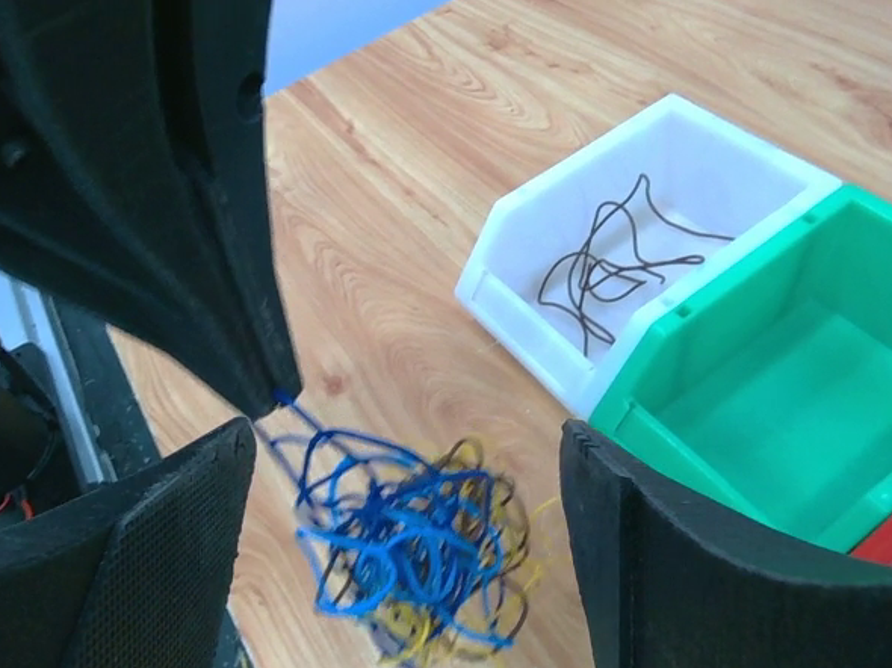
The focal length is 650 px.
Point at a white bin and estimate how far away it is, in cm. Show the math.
Pixel: (730, 188)
Edge pixels: (504, 344), (739, 128)
Apparent size = sqrt((739 - 504)**2 + (344 - 128)**2) = 319 px
Physical size ~ 18.5 cm
Depth = focal length * physical size / apparent size = 650 * 18.5 / 319 = 37.7 cm
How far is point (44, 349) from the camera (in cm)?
48.6
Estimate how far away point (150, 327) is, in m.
0.158
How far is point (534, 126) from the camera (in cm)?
53.5
